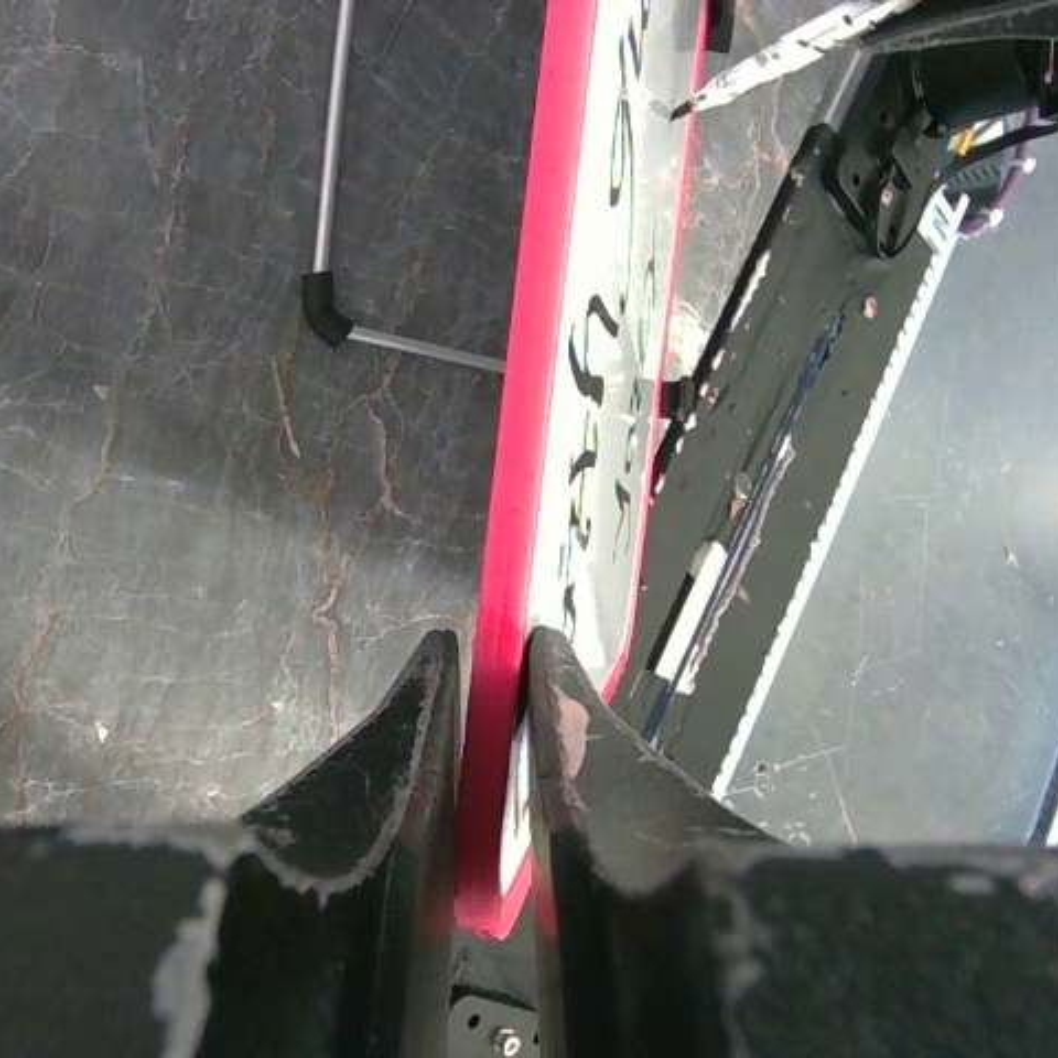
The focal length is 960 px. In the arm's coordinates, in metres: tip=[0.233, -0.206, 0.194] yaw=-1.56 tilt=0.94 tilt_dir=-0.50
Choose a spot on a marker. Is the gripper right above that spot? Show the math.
Marker: pixel (803, 45)
Going straight down, the gripper lands at: (168, 542)
Offset right in the picture ≈ 0.145 m
Offset up in the picture ≈ 0.141 m
Picture right, in the arm's axes = (cos(yaw), sin(yaw)) = (cos(-1.56), sin(-1.56)) = (0.011, -1.000)
Picture up, in the arm's axes = (-sin(yaw), cos(yaw)) = (1.000, 0.011)
Move = offset right × picture right + offset up × picture up = 0.145 × (0.011, -1.000) + 0.141 × (1.000, 0.011) = (0.143, -0.143) m
Goal = tip + move = (0.233, -0.206) + (0.143, -0.143) = (0.376, -0.349) m
Distance to move = √(0.143² + (-0.143)²) = 0.202 m
Lined up (within 0.02 m)? 0.202 ≥ 0.02, so no
